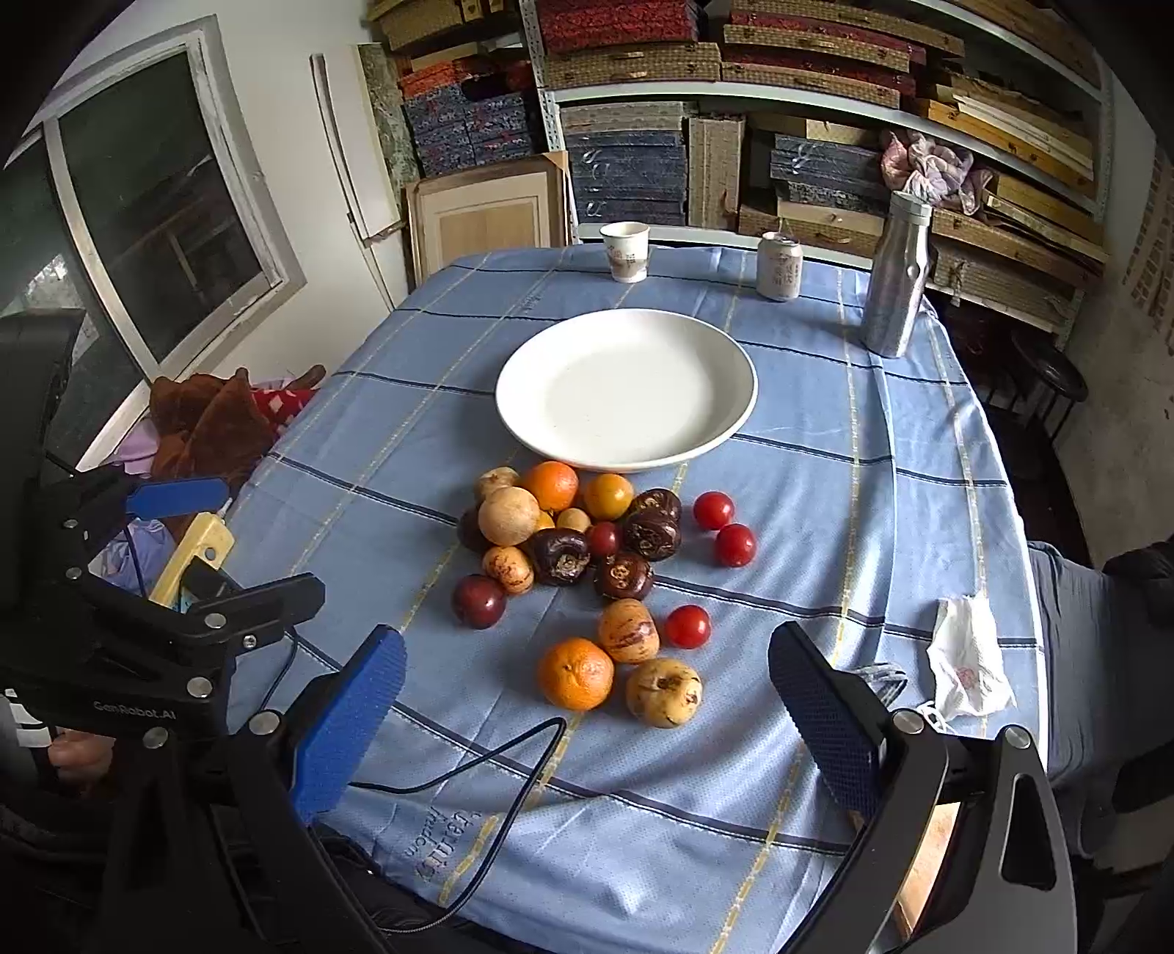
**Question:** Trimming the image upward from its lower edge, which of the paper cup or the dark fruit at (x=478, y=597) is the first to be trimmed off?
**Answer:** The dark fruit

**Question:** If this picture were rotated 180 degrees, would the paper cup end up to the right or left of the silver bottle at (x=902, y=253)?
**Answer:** Right

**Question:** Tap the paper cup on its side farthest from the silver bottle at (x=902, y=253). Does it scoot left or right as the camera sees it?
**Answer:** Right

